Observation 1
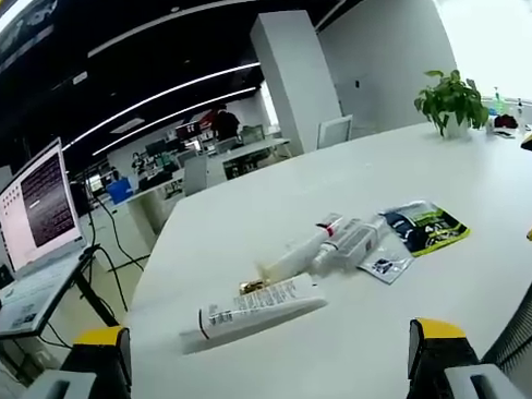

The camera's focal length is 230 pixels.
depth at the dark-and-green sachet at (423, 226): 12.3 inches
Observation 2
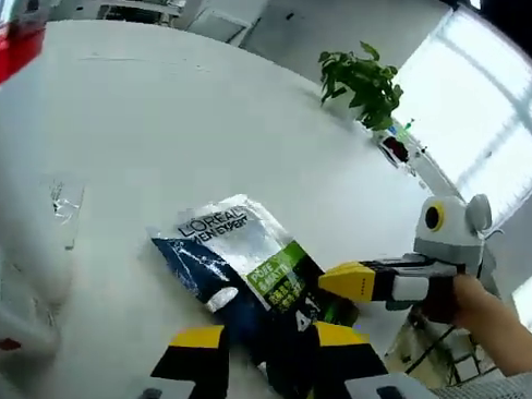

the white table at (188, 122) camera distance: 10.4 inches
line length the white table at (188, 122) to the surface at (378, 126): 31.8 inches
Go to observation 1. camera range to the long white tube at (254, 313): 9.7 inches
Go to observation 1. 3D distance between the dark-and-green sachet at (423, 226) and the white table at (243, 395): 13.9 inches
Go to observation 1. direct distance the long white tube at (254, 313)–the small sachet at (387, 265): 7.4 inches
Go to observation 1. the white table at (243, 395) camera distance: 6.4 inches
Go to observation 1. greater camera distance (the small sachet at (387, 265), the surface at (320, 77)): the surface at (320, 77)
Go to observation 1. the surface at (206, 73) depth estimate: 169.0 inches
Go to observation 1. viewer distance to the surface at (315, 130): 116.9 inches
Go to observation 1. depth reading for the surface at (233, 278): 14.4 inches
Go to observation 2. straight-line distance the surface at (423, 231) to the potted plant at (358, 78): 26.5 inches
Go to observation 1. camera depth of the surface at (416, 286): 8.6 inches
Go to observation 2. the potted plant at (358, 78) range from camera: 26.7 inches
